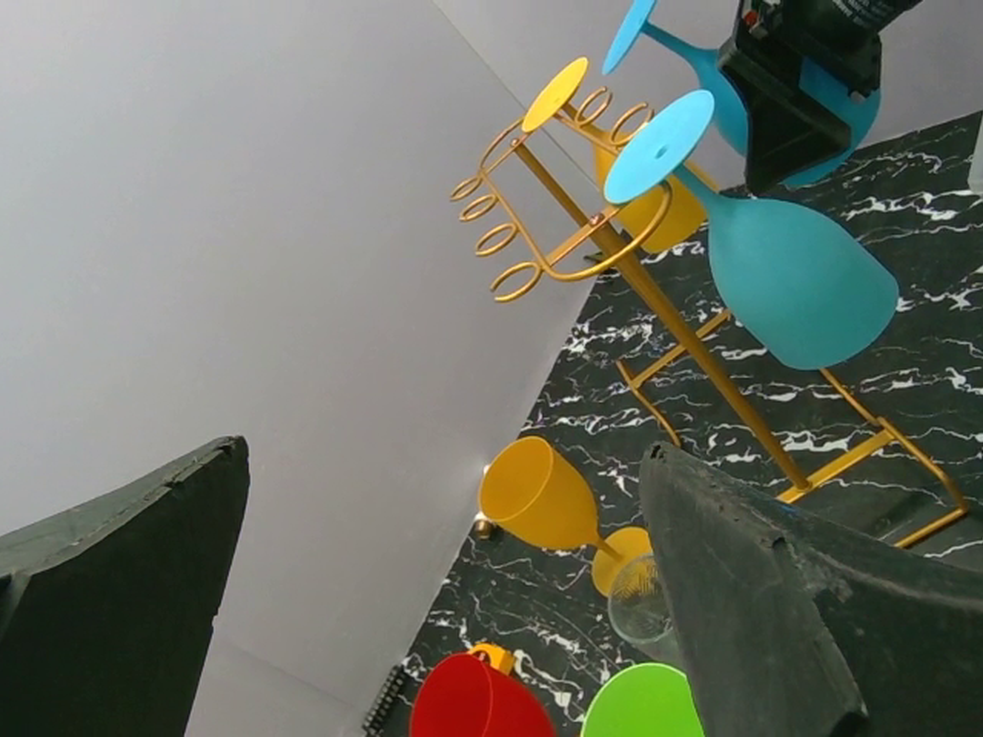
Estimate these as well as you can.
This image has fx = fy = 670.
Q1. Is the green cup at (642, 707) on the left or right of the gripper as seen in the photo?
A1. right

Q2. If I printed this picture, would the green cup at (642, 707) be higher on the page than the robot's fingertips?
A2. no

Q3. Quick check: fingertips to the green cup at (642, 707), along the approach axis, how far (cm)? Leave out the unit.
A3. 1.5

